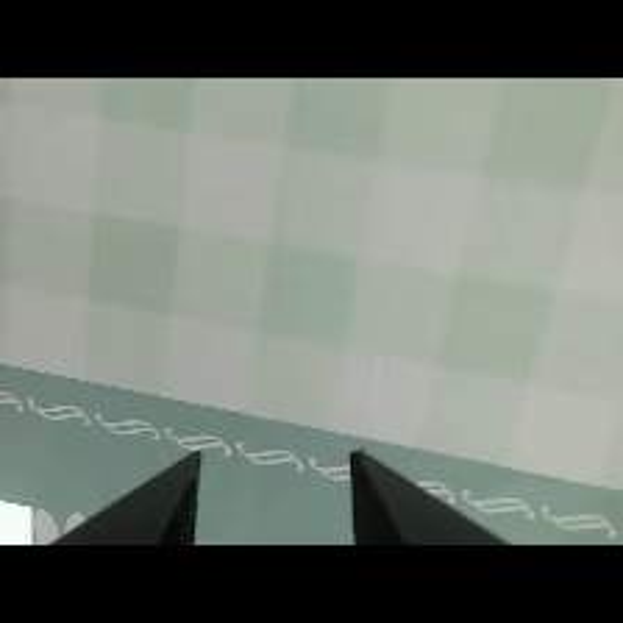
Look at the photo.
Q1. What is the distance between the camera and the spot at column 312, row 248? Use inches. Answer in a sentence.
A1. The camera is separated from the spot at column 312, row 248 by 10.7in.

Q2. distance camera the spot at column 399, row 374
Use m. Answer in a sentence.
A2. The distance between the lens and the spot at column 399, row 374 is 0.280m.

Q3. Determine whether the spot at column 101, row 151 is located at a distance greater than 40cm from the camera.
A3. no

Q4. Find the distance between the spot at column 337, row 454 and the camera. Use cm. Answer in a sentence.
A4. The spot at column 337, row 454 appears at a camera distance of 29.5cm.

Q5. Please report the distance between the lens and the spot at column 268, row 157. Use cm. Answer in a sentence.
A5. Looking through the camera, the spot at column 268, row 157 is about 26.4cm away.

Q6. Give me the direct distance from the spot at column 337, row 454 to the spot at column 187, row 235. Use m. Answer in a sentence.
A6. A straight line from the spot at column 337, row 454 to the spot at column 187, row 235 would be 0.121m long.

